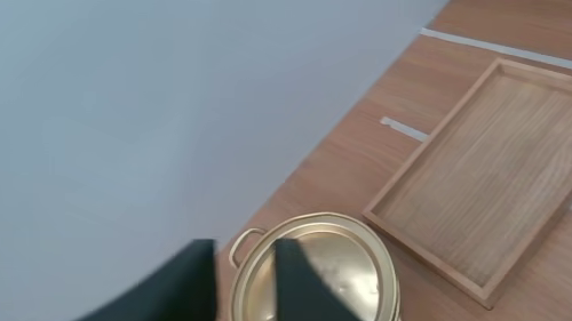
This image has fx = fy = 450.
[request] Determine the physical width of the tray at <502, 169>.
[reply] 6.5 inches
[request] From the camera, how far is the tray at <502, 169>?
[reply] 18.5 inches
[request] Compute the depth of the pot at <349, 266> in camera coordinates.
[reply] 16.3 inches
